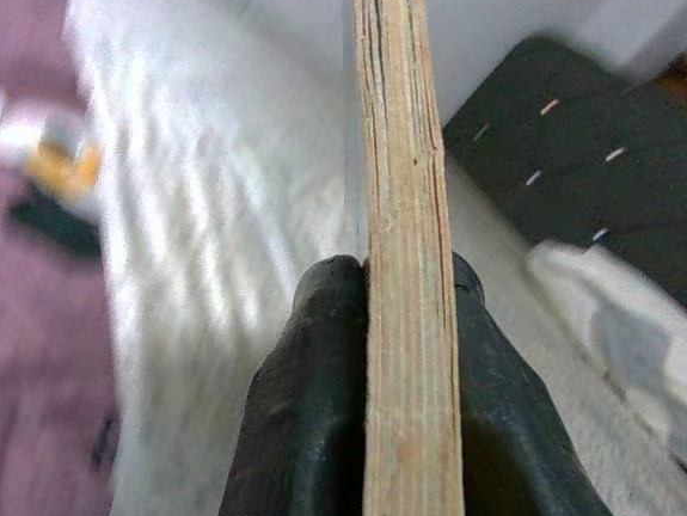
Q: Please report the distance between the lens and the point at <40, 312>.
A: About 20.7 centimeters from the camera.
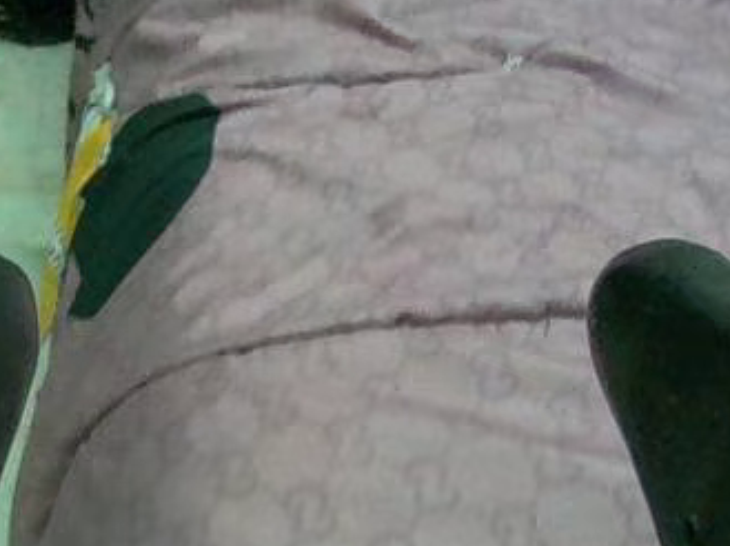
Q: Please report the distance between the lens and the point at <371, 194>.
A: About 32.9 centimeters from the camera.
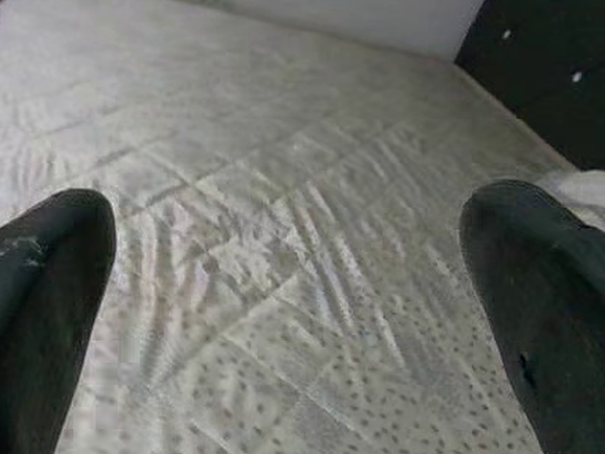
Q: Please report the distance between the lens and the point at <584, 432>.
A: About 7.4 centimeters from the camera.
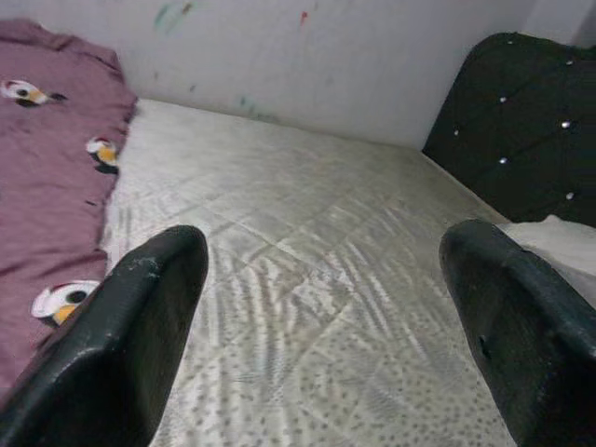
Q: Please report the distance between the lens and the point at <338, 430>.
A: About 47.6 centimeters from the camera.
